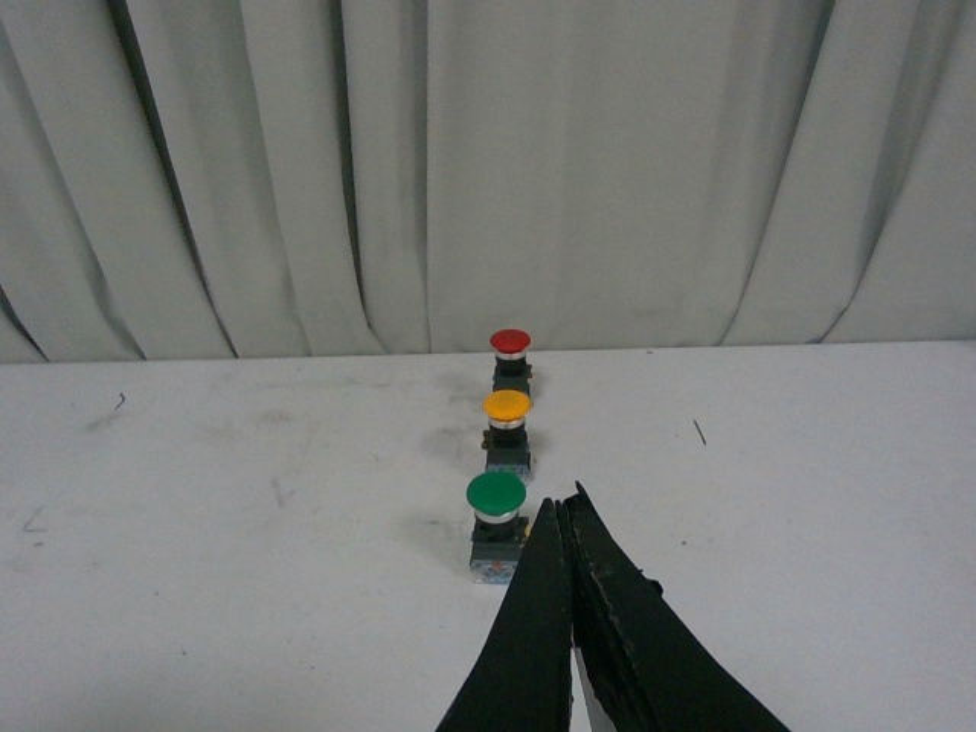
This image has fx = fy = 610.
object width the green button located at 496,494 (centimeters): 3.7
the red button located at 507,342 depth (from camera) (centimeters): 56.5
